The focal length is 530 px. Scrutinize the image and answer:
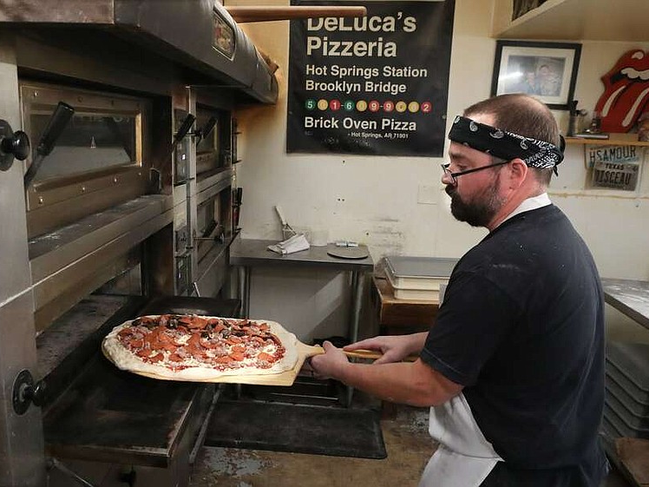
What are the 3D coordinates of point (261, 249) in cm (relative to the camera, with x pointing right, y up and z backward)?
(-40, -4, -336)

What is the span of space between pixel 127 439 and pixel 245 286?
2288 millimetres

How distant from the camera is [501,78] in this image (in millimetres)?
3321

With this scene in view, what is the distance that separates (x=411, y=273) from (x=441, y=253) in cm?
60

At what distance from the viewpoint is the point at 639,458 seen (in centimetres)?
250

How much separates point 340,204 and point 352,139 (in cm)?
44

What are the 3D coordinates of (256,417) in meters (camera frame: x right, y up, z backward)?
(-0.40, -1.03, -3.09)

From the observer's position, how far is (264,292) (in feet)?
12.2

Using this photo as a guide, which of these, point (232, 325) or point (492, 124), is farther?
point (232, 325)

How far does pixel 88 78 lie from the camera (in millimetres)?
1268

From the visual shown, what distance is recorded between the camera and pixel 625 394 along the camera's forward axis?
2775 mm

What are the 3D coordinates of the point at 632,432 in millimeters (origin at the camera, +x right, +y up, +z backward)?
(1578, -971, -2687)

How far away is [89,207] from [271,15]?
1.21m

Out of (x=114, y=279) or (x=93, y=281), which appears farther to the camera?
(x=114, y=279)

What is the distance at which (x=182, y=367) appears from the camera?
1543 millimetres

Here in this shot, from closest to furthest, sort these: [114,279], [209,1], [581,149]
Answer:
[209,1] → [114,279] → [581,149]

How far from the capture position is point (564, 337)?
49.9 inches

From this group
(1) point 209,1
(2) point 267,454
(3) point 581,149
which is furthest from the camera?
(3) point 581,149

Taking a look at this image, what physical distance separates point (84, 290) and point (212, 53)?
2.31 ft

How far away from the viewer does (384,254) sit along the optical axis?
360 centimetres

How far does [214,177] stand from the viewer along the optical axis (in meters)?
2.76

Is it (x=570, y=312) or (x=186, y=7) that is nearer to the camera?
(x=186, y=7)

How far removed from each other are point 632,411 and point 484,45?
2.27 metres
